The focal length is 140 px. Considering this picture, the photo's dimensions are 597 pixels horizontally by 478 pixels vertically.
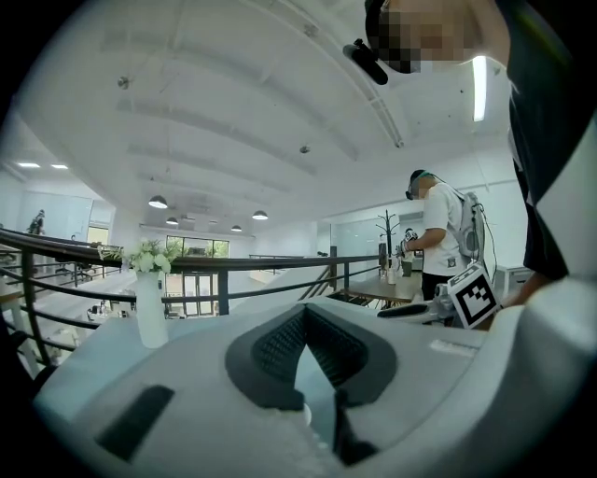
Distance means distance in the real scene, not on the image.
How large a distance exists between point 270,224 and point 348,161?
4.527 meters

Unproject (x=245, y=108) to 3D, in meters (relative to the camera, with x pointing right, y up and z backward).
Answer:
(-1.155, 2.562, -2.150)

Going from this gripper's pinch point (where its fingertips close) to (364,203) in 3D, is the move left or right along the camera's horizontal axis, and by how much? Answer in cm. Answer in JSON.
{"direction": "right", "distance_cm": 156.4}

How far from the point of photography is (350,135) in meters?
2.804

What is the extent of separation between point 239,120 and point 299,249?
13.995 feet

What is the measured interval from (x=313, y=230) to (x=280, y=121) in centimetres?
338.8

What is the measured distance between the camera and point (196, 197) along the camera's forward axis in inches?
198.89

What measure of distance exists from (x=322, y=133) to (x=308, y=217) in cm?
279.4

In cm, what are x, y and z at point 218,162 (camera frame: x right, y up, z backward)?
(-259.9, 223.1, -367.8)

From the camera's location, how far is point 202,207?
563.5 cm

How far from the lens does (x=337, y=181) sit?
408.3cm

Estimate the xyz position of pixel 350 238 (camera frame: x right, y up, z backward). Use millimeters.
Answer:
(1989, -150, -5699)

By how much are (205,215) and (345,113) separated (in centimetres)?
655.8

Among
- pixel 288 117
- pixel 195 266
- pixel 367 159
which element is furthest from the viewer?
pixel 367 159

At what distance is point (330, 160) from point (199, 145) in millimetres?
3730

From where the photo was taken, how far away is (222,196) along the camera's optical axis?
5.223 meters

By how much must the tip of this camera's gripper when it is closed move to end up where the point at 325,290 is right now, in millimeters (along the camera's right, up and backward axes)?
(596, -1463, -3510)

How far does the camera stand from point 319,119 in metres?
2.410

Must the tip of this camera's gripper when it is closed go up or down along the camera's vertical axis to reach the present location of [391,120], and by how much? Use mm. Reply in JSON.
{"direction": "up", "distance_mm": 2229}

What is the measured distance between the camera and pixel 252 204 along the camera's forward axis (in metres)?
6.380

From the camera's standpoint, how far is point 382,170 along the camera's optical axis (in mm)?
3000

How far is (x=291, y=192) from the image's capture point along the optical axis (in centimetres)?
578.9

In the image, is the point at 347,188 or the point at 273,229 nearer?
the point at 347,188

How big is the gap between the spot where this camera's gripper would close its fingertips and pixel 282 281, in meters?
2.903

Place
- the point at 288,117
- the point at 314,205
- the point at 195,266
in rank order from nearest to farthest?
the point at 195,266
the point at 288,117
the point at 314,205

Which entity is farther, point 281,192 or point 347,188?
point 281,192

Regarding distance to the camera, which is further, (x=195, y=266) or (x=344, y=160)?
(x=344, y=160)
